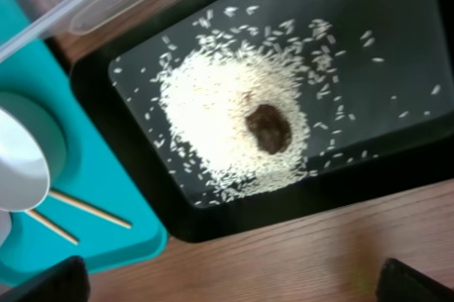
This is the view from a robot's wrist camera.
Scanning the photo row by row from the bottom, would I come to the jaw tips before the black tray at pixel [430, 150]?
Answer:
Yes.
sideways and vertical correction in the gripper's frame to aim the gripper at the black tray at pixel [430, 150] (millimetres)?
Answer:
Move the gripper 156 millimetres right and 28 millimetres down.
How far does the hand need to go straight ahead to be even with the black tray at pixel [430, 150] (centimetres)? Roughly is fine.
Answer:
About 16 centimetres, forward only.
